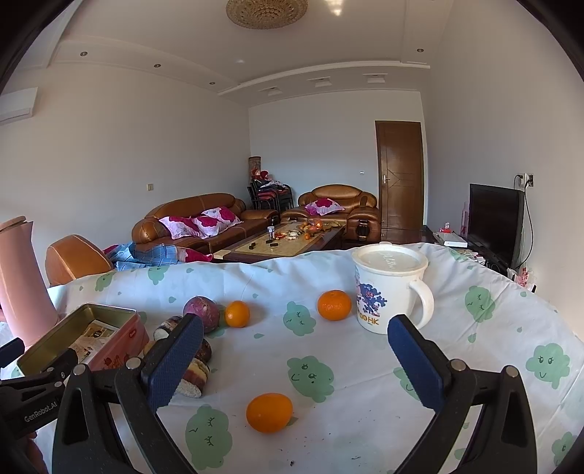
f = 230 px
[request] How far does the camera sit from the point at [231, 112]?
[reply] I'd estimate 3.74 m.
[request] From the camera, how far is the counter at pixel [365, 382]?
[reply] It's about 0.19 m away.
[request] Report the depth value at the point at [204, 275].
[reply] Somewhere near 0.35 m.
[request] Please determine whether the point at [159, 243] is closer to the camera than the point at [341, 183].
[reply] Yes.
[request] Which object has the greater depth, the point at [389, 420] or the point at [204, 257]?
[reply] That would be the point at [204, 257].
